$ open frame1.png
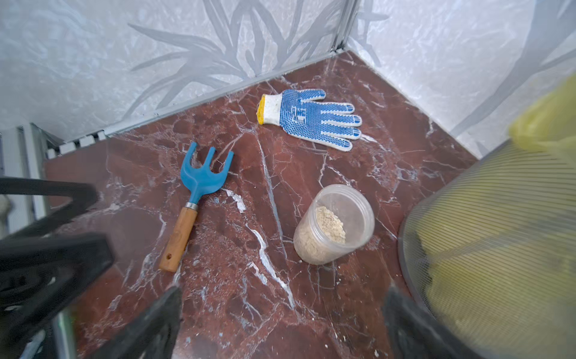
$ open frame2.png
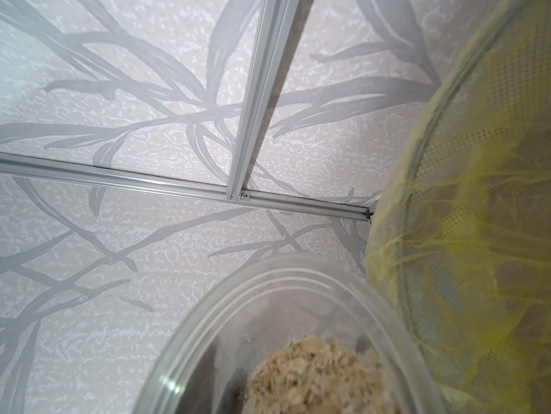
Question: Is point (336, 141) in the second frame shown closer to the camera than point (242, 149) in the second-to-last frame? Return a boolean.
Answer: false

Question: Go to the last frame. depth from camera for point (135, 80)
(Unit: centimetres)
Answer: 33.7 centimeters

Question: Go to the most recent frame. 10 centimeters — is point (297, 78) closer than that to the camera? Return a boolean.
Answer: false

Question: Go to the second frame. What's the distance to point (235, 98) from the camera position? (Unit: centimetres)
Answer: 35.7 centimeters

